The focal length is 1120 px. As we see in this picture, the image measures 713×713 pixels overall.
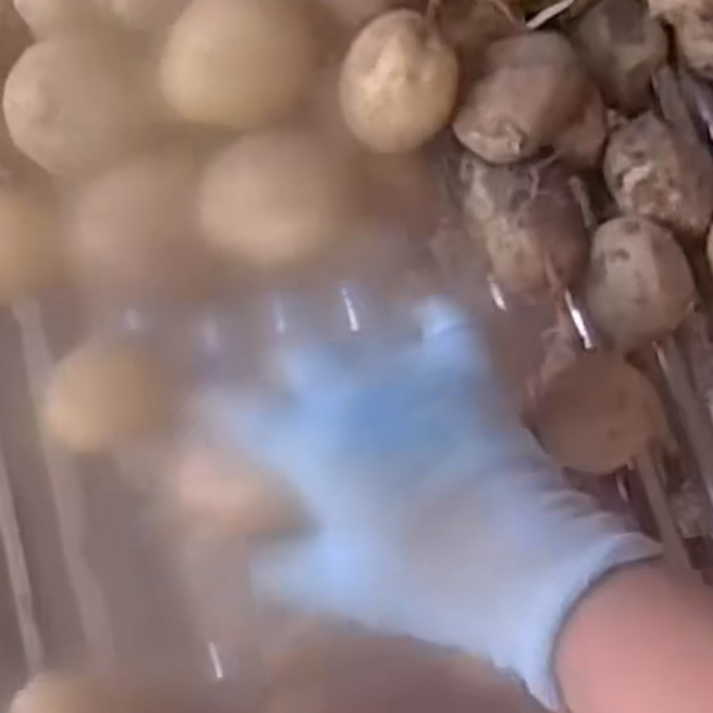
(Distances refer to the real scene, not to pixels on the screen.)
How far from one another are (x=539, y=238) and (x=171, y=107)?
17.7 cm

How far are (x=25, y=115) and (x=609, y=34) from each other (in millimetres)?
275

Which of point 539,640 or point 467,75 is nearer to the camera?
point 539,640

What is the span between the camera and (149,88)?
1.630ft

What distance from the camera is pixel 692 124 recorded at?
0.58 meters

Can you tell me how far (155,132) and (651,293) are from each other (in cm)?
23.5

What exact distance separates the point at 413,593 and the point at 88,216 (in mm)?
241

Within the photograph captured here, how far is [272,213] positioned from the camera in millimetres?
519

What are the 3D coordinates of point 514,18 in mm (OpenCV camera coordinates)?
(72, -154, 512)

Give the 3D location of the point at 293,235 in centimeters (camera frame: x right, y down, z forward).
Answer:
(-3.0, -5.7, 52.2)

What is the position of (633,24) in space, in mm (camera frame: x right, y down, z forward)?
(133, -160, 544)

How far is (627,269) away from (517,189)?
0.202ft

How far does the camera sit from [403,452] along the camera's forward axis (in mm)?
368

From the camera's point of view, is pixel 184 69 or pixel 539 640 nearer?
pixel 539 640

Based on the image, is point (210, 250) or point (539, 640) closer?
point (539, 640)

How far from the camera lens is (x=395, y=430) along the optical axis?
370 mm

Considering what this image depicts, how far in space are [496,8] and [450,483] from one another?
0.25 meters

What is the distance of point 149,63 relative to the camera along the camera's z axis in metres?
0.49

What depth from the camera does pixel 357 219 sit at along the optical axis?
52.2cm

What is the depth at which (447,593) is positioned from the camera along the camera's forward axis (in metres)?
0.36

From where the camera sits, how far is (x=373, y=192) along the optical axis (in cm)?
52.1
